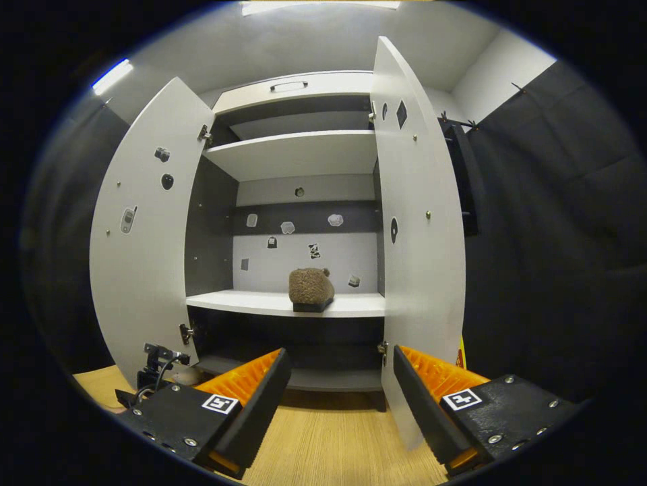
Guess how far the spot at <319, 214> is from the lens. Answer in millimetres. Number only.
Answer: 755
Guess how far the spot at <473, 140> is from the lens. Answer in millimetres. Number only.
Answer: 887
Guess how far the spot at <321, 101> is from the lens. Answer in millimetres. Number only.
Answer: 500
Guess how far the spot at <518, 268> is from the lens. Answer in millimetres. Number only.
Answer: 638
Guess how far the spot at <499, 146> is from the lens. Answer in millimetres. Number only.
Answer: 704
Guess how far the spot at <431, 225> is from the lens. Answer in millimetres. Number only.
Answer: 182
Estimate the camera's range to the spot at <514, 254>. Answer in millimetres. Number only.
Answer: 669
